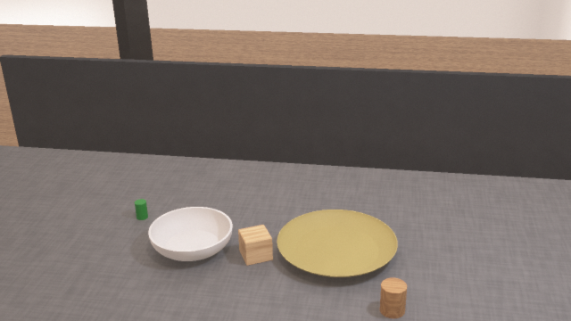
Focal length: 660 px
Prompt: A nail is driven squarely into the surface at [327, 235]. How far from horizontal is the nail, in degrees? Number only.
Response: 90

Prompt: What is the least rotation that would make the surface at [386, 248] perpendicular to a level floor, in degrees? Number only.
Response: 63

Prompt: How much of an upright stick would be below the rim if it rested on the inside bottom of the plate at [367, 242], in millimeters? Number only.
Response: 18

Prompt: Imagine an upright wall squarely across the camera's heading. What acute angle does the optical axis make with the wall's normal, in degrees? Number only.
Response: 26

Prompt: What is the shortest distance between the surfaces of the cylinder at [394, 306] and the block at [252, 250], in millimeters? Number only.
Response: 206

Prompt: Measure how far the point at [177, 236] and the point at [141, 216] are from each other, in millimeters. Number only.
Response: 103

